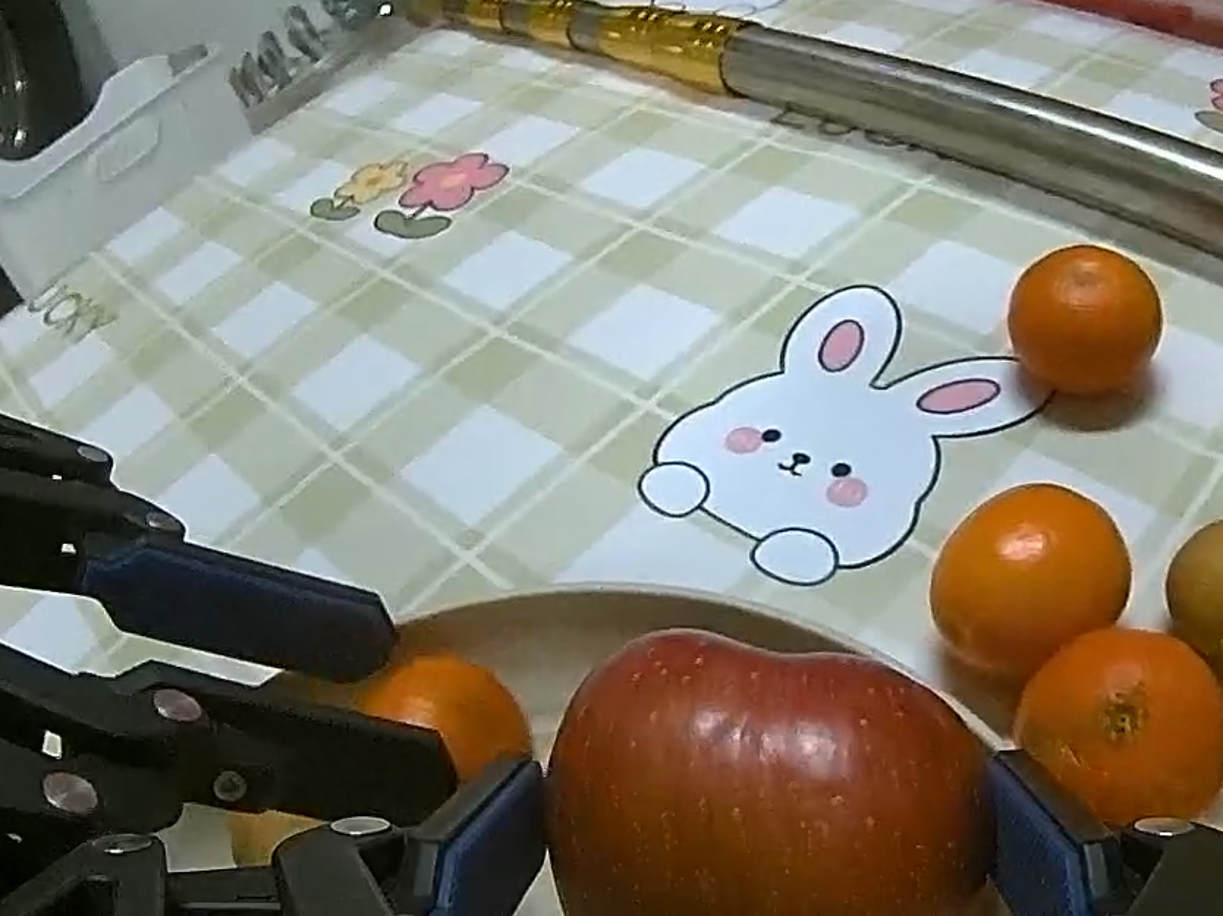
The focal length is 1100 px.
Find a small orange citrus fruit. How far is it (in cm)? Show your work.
Location: (1087, 311)
Edges: (1011, 301), (1159, 338)
Apparent size = √((1159 - 1011)² + (338 - 301)²) = 153 px
True size ≈ 3.8 cm
Depth = focal length · true size / apparent size = 1100 · 3.8 / 153 = 27.3 cm
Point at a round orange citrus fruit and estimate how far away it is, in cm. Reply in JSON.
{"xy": [1126, 714], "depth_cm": 17.7}
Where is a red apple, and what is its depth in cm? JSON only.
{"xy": [769, 840], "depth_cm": 11.5}
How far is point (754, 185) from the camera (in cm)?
35.9
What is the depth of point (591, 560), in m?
0.260
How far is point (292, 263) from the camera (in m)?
0.385
